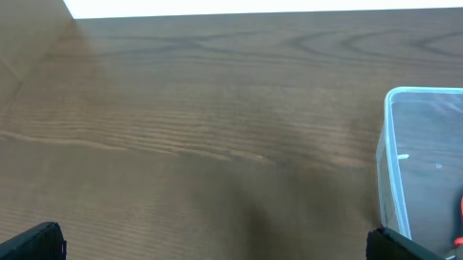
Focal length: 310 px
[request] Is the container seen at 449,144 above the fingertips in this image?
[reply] Yes.
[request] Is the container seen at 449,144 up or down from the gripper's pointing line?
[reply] In the tool frame, the vertical direction toward the container seen at 449,144 is down.
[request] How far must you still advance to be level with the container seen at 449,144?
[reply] Approx. 26.5 cm.
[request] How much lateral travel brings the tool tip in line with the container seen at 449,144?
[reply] Roughly 28.7 cm to the right for the container seen at 449,144.
